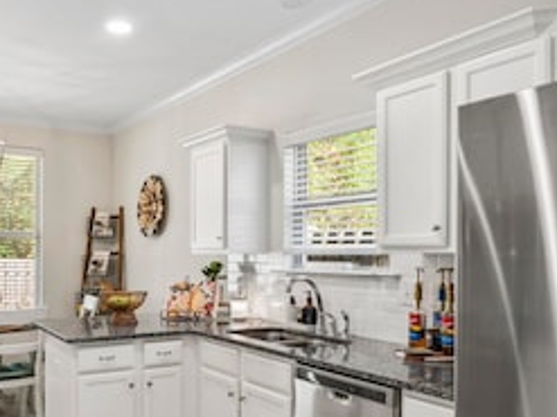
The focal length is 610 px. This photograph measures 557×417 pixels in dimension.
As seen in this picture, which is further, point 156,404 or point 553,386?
point 156,404

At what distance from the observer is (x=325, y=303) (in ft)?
12.4

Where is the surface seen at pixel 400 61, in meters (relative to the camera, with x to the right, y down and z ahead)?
(0.52, -0.64, 2.81)

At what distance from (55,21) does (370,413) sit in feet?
9.92

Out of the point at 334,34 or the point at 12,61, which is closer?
the point at 334,34

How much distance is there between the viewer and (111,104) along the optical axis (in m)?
5.93

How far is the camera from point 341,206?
3696mm

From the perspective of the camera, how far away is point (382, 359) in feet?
9.23

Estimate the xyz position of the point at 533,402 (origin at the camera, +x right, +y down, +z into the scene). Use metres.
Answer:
(0.66, 0.52, 1.64)

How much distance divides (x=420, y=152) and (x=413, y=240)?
0.39 meters

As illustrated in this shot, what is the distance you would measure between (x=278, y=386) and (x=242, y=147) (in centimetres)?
184

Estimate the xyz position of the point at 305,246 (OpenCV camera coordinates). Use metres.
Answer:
(0.15, 0.26, 3.92)

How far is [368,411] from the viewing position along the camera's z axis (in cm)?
248

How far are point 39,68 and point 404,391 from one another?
12.6 feet

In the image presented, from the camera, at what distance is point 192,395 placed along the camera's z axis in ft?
12.3

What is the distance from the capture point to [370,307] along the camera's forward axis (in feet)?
11.4

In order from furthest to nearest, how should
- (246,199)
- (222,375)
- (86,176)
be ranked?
(86,176) > (246,199) > (222,375)

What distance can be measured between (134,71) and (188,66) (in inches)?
18.0

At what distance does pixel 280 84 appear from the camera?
4.32 metres

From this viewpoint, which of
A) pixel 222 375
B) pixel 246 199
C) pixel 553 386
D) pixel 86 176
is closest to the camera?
pixel 553 386

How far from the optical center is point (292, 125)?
13.7ft

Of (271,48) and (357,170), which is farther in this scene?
(271,48)

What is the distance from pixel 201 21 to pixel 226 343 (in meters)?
2.04
